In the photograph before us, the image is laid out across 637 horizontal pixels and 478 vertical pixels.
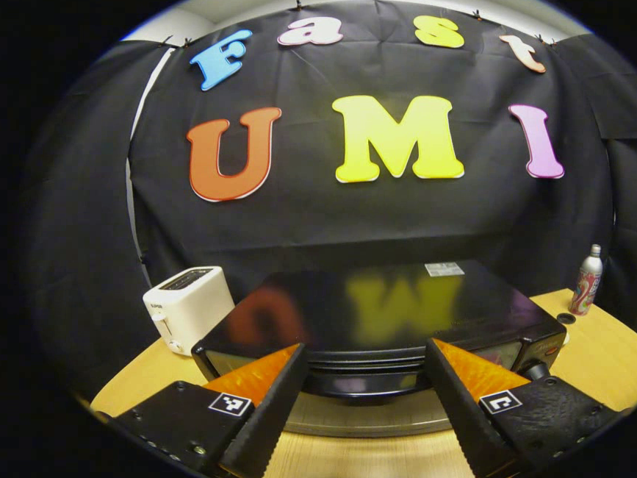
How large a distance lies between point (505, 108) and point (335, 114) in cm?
52.4

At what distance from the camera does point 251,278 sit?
615mm

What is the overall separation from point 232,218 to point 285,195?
0.535 feet

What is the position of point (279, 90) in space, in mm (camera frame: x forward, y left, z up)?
(548, 142, 484)

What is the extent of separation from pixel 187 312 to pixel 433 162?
0.663 meters

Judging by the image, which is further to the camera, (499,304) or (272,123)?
(272,123)

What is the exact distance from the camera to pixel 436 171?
51.4 centimetres

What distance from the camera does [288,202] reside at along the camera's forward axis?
22.94 inches

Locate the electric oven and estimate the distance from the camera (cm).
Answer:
[378,315], 19.2 cm

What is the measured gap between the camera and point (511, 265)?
48.1 cm

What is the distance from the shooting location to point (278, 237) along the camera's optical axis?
0.595 metres

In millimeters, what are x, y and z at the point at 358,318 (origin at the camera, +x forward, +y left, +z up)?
(193, -33, -80)

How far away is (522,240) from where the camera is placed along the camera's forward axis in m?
0.466

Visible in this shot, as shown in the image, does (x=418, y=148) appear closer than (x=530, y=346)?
No

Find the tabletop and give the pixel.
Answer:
[614, 360]

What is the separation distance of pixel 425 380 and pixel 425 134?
60.8cm

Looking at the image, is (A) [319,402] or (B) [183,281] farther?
(B) [183,281]

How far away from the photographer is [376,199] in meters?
0.547

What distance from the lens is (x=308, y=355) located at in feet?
0.501
